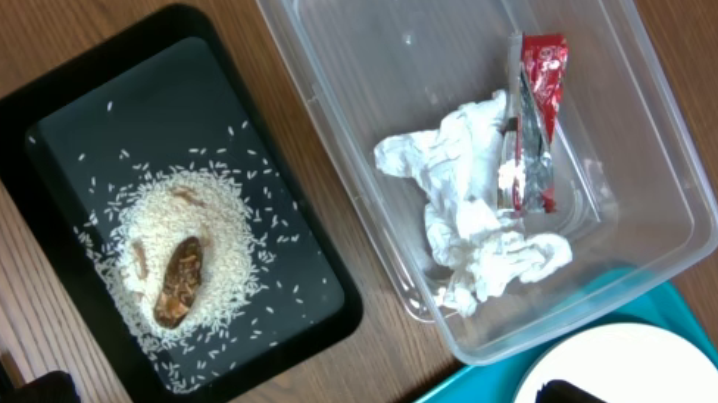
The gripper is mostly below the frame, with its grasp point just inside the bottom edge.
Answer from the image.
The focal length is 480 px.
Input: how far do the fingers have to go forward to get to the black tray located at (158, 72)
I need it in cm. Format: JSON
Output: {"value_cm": 31}
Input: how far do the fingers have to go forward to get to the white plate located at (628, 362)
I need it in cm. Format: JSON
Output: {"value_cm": 23}
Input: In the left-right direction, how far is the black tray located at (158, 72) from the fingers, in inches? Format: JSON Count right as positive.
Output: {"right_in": -5}
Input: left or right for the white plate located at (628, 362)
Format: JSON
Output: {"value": "right"}
